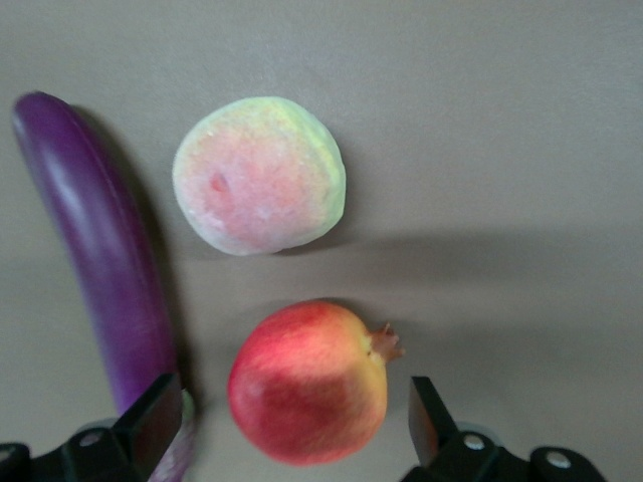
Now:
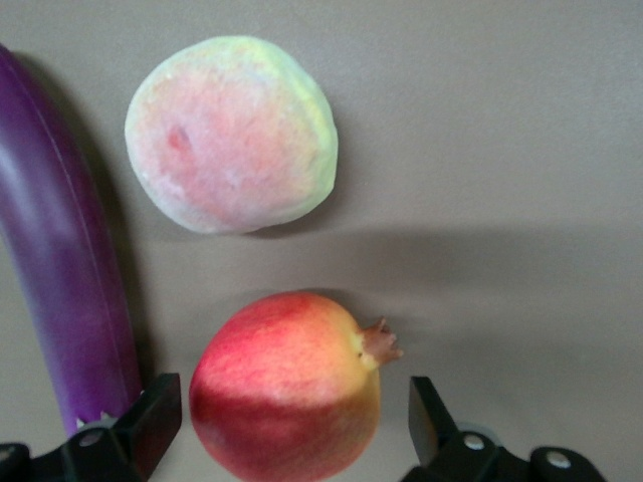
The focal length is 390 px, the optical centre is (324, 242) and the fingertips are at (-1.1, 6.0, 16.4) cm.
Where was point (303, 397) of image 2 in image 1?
[323, 388]
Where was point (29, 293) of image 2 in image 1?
[91, 308]
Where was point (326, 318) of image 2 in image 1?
[339, 323]
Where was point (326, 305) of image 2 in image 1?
[339, 312]
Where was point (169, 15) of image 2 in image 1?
[199, 70]
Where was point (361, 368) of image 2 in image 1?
[370, 364]
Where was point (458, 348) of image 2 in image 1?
[455, 346]
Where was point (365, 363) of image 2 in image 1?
[373, 360]
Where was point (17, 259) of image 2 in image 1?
[83, 280]
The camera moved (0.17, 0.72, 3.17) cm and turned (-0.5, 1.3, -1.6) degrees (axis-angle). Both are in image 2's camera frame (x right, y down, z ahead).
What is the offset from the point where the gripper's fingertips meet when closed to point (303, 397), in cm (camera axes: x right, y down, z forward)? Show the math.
In image 1: (323, 388)
Lens distortion: small
Corrected for the turn = (323, 388) rotated by (0.5, -1.3, 1.6) degrees = (310, 384)
Shift in y = 384 - 397 = -13 px
Pixels from centre = 384 - 242 = 142 px
Depth = (focal length * move down - pixels from centre * move ahead) / shift = (390 * 0.72 - 142 * 3.17) / (-13) = (280.8 - 450.14) / (-13) = -169.34 / (-13) = 13.0 cm
Right of the camera = (x - centre x) * depth / focal length = (303 - 324) * 13.0 / 390 = -0.7 cm
Down from the camera = (y - centre y) * depth / focal length = (397 - 242) * 13.0 / 390 = 5.2 cm
From the fingertips = (right, down, depth) - fingertips = (-0.7, 5.2, 13.0) - (-1.1, 6.0, 16.4) = (0.4, -0.8, -3.4) cm
If I closed now, would that point be between the fingertips? maybe
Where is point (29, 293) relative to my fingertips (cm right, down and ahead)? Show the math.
In image 1: (91, 308)
Lens distortion: small
Corrected for the turn = (91, 308) rotated by (0.5, -1.3, 1.6) degrees = (77, 299)
Shift in x = 77 - 29 = 48 px
Pixels from centre = 77 - 324 = -247 px
Depth = (focal length * move right - pixels from centre * move ahead) / shift = (390 * 0.17 - (-247) * 3.17) / 48 = (66.3 - (-782.99)) / 48 = 849.29 / 48 = 17.7 cm
Right of the camera = (x - centre x) * depth / focal length = (29 - 324) * 17.7 / 390 = -13.4 cm
Down from the camera = (y - centre y) * depth / focal length = (293 - 242) * 17.7 / 390 = 2.3 cm
From the fingertips = (right, down, depth) - fingertips = (-13.4, 2.3, 17.7) - (-1.1, 6.0, 16.4) = (-12.3, -3.7, 1.3) cm
If I closed now, would that point be between the fingertips? no
